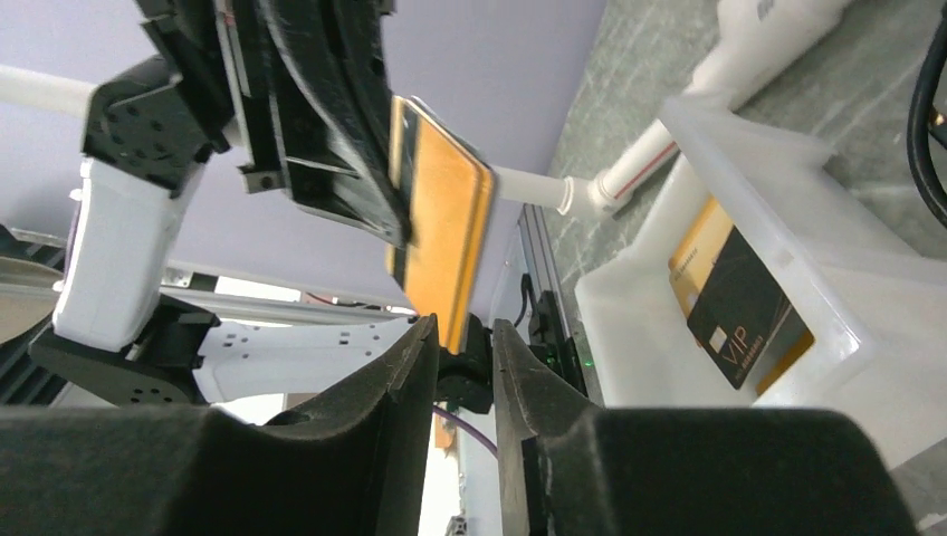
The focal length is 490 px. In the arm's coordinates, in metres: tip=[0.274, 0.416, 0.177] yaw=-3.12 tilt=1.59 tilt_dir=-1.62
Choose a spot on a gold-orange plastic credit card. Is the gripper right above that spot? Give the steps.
Gold-orange plastic credit card: at (442, 179)
Spot straight below the gripper: (901, 390)
Gap right in the picture ≈ 0.020 m, after correcting for the viewing angle (in raw pixels, the point is left of the landing spot)
Gap up in the picture ≈ 0.046 m
Picture right, in the arm's axes = (cos(yaw), sin(yaw)) = (cos(-3.12), sin(-3.12)) = (-1.000, -0.022)
Picture up, in the arm's axes = (-sin(yaw), cos(yaw)) = (0.022, -1.000)
Move = gap right × picture right + gap up × picture up = 0.020 × (-1.000, -0.022) + 0.046 × (0.022, -1.000) = (-0.019, -0.046) m
Goal = tip + move = (0.274, 0.416) + (-0.019, -0.046) = (0.255, 0.370) m
Distance to move = √((-0.019)² + (-0.046)²) = 0.050 m
Lined up (within 0.02 m)? 0.050 ≥ 0.02, so no
